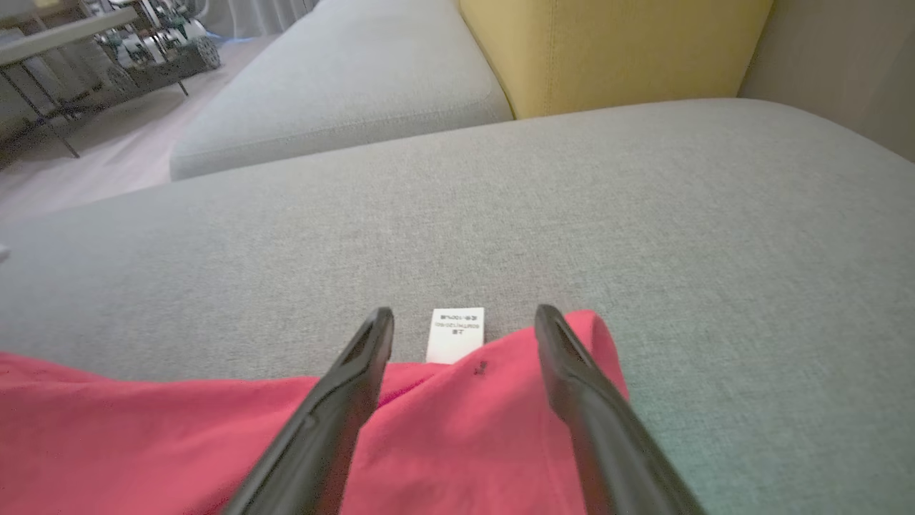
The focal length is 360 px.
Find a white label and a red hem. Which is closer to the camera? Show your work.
White label: pixel (456, 334), depth ≈ 17.2 cm
Red hem: pixel (465, 428), depth ≈ 13.8 cm
Comparison: 13.8 < 17.2
Closer to the camera: red hem
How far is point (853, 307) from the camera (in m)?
0.167
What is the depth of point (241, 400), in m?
0.154
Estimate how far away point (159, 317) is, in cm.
20.8
